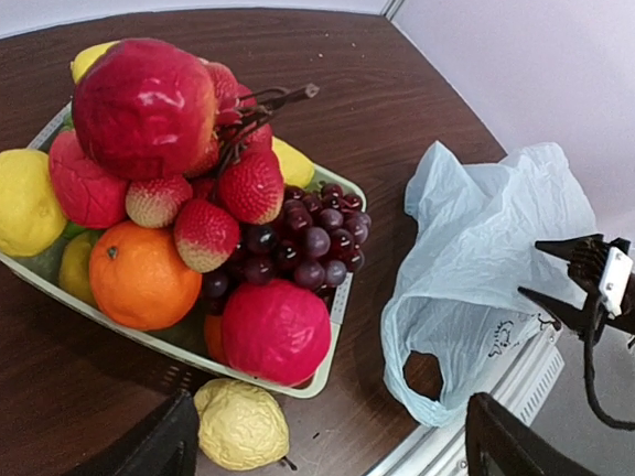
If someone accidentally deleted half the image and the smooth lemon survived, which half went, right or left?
right
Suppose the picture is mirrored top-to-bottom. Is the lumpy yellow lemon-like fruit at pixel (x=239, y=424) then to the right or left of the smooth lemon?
right
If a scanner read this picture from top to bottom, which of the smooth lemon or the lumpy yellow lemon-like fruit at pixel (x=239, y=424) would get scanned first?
the smooth lemon
